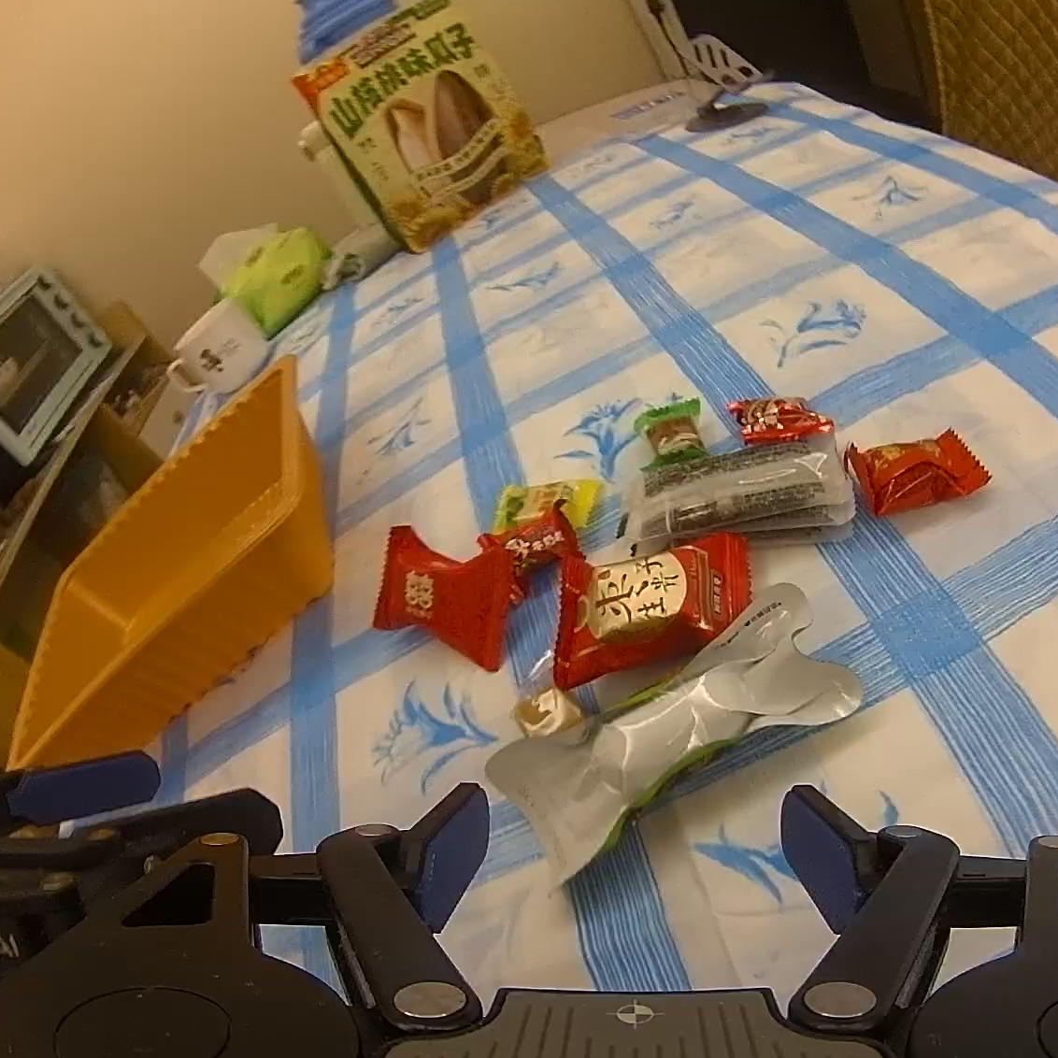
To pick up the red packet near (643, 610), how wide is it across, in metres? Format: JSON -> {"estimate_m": 0.034}
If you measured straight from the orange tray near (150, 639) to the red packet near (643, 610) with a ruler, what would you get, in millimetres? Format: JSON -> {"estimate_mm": 245}
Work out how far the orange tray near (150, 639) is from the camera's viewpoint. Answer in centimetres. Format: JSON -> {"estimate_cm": 28.0}
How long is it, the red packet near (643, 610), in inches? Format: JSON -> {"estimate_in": 2.6}
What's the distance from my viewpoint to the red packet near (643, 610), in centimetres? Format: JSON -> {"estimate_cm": 22.2}
